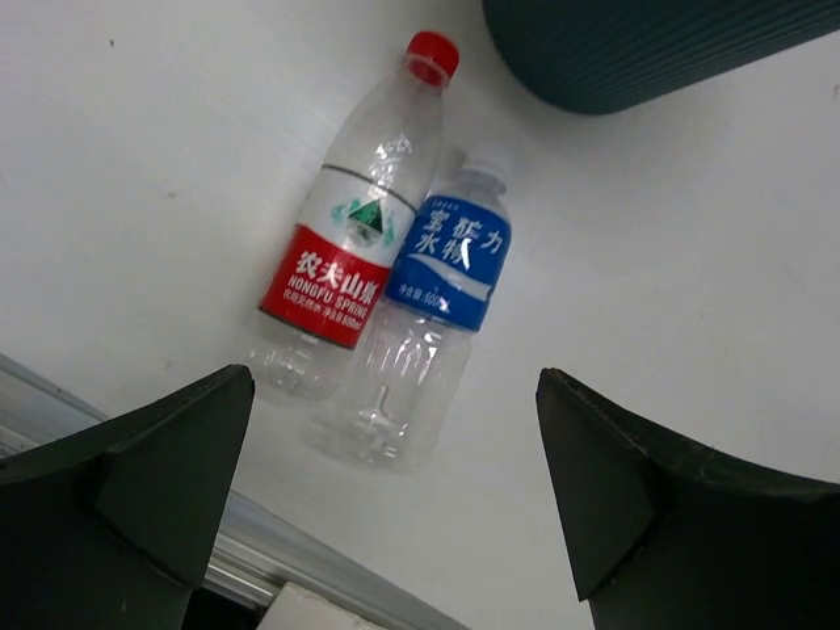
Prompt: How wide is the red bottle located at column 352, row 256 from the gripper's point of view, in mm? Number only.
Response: 59

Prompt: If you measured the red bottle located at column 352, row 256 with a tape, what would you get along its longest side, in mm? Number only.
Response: 227

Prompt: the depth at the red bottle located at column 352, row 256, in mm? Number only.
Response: 281

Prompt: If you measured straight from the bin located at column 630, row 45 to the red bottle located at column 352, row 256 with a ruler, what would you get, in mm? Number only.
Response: 180

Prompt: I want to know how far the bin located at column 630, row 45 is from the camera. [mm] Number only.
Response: 261

